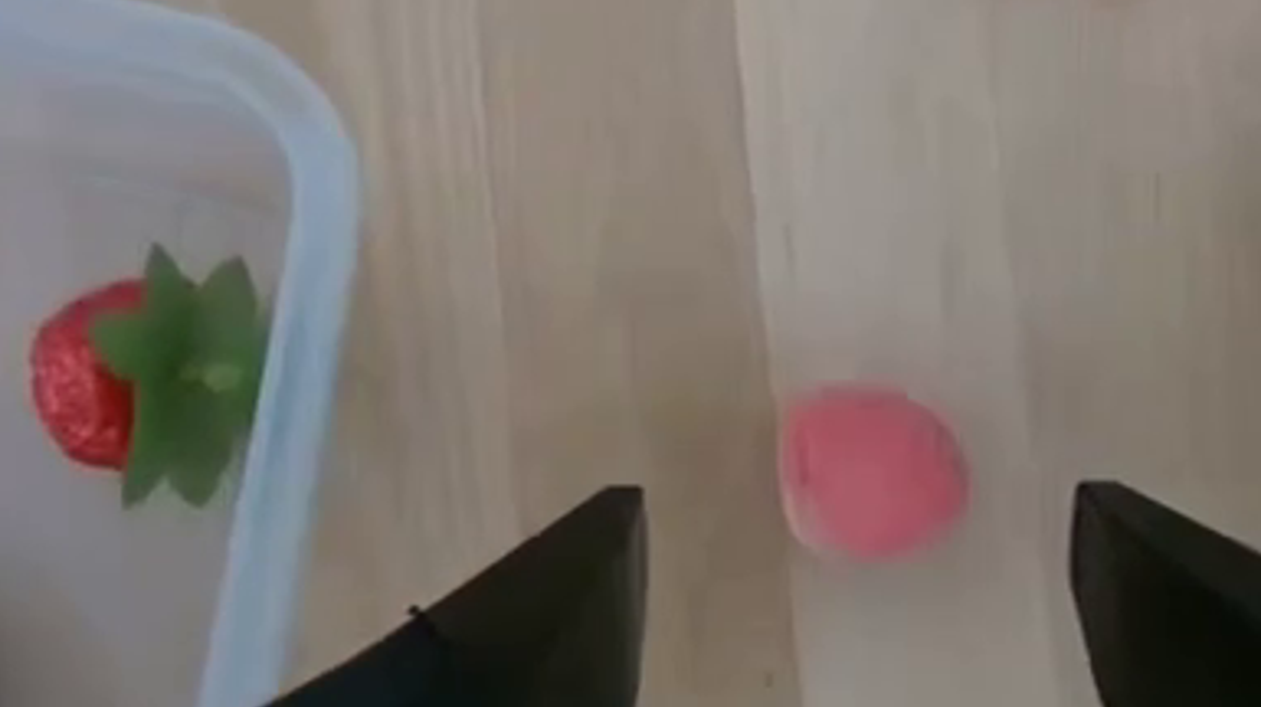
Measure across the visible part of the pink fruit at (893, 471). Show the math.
Physical size ≈ 3.1 cm
Opposite edges: (781, 471), (967, 471)
Apparent size = 967 − 781 = 186 px
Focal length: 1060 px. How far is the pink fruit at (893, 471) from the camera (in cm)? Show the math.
Depth = focal length × physical size ÷ apparent size = 1060 × 3.1 ÷ 186 = 17.7 cm
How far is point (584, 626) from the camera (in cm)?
7.9
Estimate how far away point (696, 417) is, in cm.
19.4
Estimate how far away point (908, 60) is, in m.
0.198
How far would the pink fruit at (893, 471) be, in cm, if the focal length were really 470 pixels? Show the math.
Depth = focal length × physical size ÷ apparent size = 470 × 3.1 ÷ 186 = 7.8 cm
